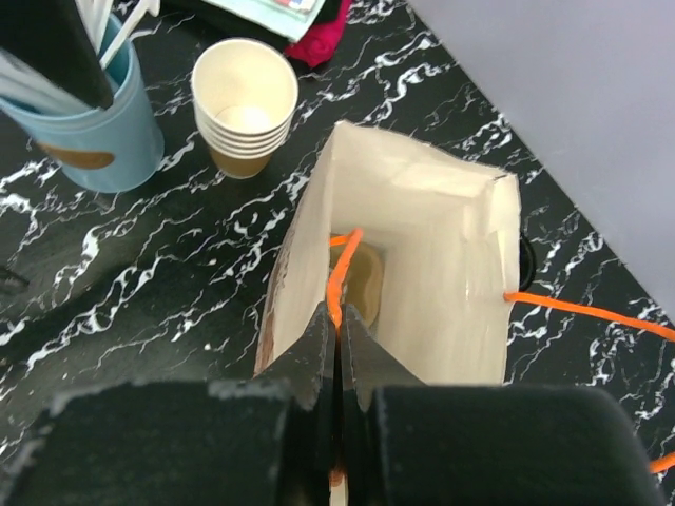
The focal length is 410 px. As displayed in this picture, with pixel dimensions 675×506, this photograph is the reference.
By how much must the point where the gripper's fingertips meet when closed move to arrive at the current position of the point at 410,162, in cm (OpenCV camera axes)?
(4.4, -7.8, 10.5)

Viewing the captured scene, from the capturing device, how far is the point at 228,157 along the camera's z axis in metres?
0.396

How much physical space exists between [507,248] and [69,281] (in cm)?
40.9

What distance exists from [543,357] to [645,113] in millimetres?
313

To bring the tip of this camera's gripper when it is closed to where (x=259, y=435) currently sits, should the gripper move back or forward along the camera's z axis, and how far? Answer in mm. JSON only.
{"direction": "back", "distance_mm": 117}

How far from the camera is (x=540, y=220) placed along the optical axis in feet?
1.903

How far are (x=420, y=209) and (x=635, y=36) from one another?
318 mm

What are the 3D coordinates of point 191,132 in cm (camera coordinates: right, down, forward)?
(-17.2, -14.3, 47.1)

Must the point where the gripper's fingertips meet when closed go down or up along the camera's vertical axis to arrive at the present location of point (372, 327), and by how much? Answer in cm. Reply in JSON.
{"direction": "down", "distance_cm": 5.5}

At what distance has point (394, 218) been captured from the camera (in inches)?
13.93

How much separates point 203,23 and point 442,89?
324 millimetres

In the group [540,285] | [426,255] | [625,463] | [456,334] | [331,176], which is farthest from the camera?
[540,285]

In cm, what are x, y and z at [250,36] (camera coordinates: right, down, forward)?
(-10.9, -26.5, 49.1)

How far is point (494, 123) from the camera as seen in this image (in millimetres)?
590

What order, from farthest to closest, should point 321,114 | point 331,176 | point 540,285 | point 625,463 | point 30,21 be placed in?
point 540,285, point 321,114, point 331,176, point 30,21, point 625,463

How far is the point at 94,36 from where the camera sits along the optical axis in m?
0.323

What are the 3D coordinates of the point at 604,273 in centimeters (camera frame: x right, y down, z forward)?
(38.2, 2.3, 59.3)

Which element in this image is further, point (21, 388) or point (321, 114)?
point (321, 114)

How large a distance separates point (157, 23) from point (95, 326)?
1.166 ft

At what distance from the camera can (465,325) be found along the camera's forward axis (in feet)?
0.897

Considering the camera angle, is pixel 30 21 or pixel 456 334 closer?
pixel 30 21

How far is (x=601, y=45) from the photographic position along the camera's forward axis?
44.3cm

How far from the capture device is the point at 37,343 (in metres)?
0.394

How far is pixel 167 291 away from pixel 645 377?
0.646 meters

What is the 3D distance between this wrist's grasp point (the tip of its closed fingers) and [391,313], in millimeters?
267

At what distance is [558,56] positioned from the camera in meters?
0.484

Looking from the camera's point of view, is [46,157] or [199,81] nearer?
[199,81]
